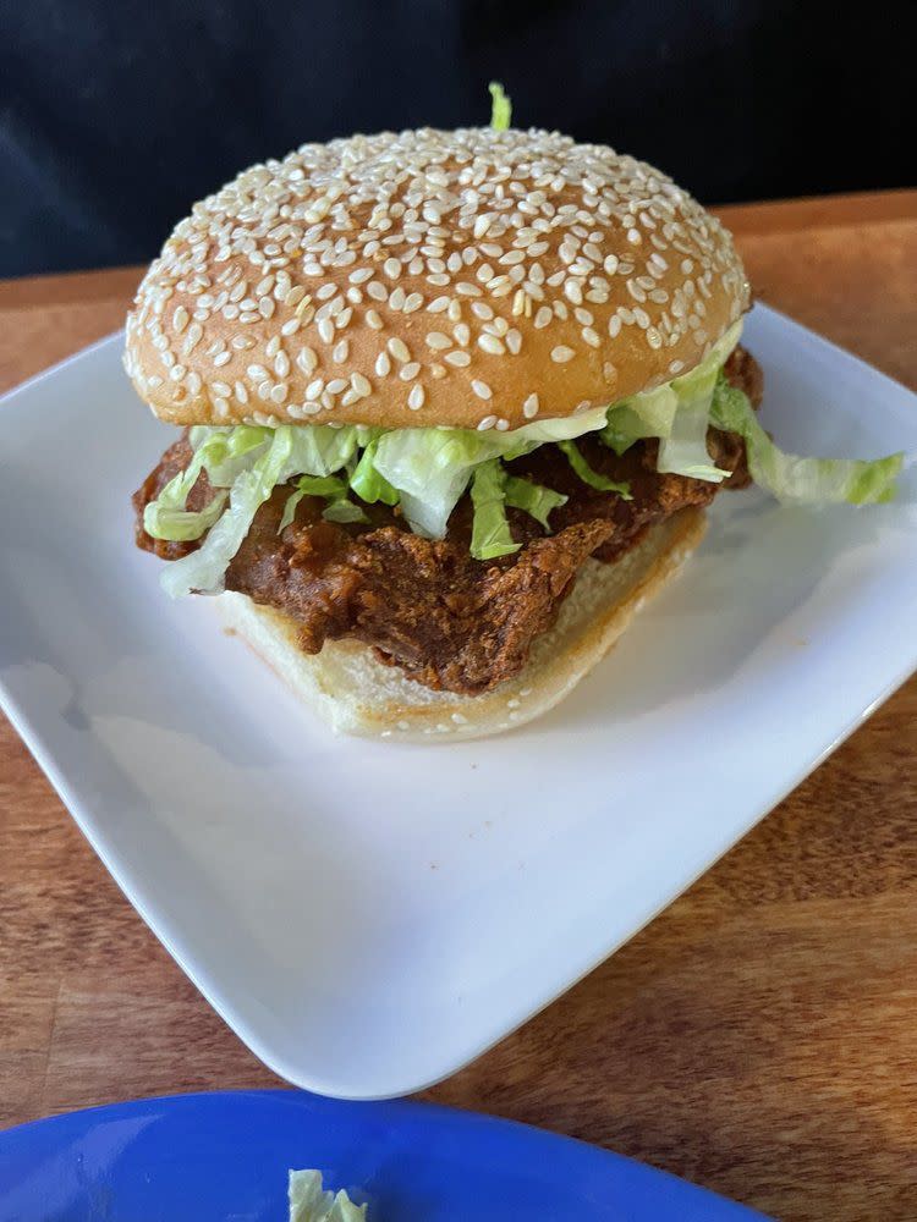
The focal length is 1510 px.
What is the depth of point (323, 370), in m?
0.25
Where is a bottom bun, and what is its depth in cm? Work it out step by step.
Location: (493, 710)
Opposite edges: (298, 695), (698, 541)
Size in the image = √((698 − 298)² + (695 − 541)²) = 429 px
True size ≈ 8.0 cm
Distance = focal length × true size ÷ size in the image = 1510 × 8.0 ÷ 429 = 28.2 cm
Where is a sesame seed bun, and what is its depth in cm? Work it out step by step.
Location: (433, 285)
Opposite edges: (130, 314), (736, 256)
Size in the image = √((736 − 130)² + (314 − 256)²) = 609 px
True size ≈ 10.6 cm
Distance = focal length × true size ÷ size in the image = 1510 × 10.6 ÷ 609 = 26.3 cm
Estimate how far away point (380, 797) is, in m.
0.28
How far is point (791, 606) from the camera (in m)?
0.30
